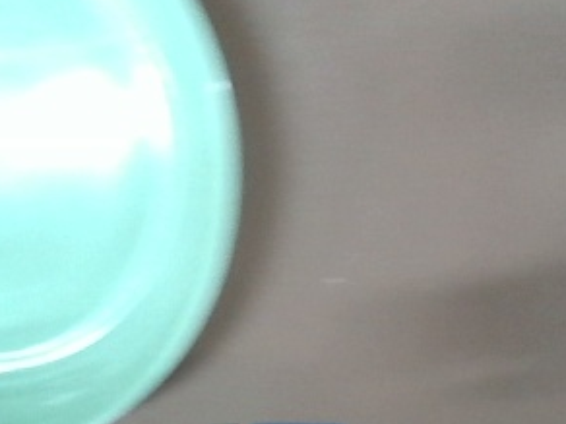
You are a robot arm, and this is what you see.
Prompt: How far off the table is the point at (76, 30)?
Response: About 0.0 centimeters

